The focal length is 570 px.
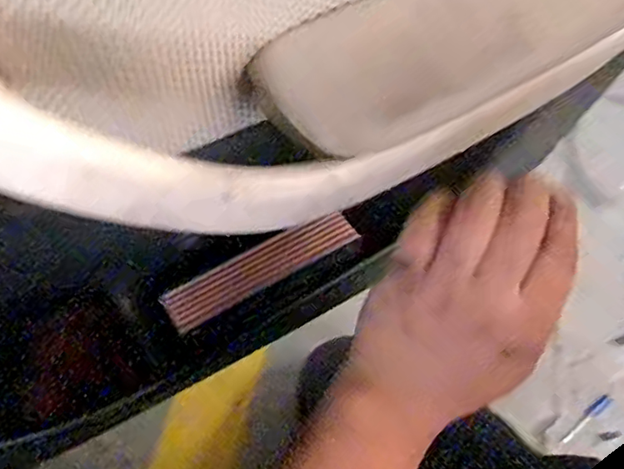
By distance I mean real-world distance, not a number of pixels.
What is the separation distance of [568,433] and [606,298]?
290mm

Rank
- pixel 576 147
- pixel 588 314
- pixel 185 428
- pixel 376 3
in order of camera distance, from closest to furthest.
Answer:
pixel 376 3 < pixel 185 428 < pixel 588 314 < pixel 576 147

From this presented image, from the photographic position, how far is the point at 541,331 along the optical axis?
27.6cm

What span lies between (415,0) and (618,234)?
3.489ft

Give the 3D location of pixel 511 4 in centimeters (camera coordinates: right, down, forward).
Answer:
(11.5, -13.3, 34.0)

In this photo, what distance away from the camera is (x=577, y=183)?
126.8 cm

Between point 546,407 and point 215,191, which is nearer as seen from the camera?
point 215,191

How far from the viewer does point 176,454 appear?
0.742 metres

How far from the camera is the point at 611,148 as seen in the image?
1.211m

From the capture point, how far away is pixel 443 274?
276 mm

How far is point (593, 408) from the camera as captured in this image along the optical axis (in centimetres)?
102.6

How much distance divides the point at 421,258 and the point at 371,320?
0.043 metres

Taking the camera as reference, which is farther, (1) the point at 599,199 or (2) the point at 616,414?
(1) the point at 599,199

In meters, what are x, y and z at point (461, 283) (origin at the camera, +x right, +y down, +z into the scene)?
(0.070, 0.023, 0.274)

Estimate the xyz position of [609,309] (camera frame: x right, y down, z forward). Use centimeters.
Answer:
(56.6, 14.2, 113.0)

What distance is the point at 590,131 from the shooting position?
3.971 feet

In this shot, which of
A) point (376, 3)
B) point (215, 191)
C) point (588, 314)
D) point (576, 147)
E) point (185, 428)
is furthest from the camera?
point (576, 147)

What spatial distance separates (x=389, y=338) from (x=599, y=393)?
913mm

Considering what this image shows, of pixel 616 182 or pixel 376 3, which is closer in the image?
pixel 376 3

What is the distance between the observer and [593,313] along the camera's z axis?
1.124 m

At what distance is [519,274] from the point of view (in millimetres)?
274

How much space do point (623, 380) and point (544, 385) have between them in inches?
5.74

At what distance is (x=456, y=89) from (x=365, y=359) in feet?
0.517
